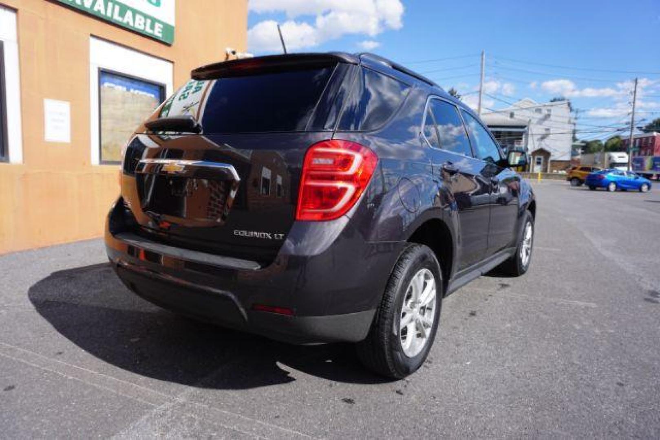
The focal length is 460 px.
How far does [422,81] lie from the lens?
3350 mm

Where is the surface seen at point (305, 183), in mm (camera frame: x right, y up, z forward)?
(-118, 171, 2205)

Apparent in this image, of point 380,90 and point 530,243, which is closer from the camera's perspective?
point 380,90

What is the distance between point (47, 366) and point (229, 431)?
1.37 metres

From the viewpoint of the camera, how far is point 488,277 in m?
5.47

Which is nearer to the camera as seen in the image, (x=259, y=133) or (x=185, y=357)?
(x=259, y=133)

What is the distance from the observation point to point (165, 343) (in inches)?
125

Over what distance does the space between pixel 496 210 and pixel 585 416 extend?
208 cm

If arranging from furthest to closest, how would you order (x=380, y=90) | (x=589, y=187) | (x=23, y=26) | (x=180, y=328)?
1. (x=589, y=187)
2. (x=23, y=26)
3. (x=180, y=328)
4. (x=380, y=90)

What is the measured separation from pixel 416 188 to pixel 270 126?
0.89 meters

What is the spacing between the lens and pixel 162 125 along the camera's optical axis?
9.25 feet

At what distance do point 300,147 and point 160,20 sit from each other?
6.56m

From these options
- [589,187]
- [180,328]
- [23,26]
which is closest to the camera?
[180,328]

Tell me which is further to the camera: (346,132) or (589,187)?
(589,187)

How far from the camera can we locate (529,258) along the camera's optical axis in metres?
5.75

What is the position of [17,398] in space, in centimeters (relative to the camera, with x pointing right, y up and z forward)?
(-164, -94, 243)

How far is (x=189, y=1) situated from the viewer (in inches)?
325

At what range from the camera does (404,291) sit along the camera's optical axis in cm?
259

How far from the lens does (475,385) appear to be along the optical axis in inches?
108

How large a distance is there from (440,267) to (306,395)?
1192mm

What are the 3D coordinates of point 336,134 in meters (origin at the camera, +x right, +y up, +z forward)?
(0.03, 0.42, 2.30)

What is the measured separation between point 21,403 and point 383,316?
75.9 inches

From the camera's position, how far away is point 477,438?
222 centimetres
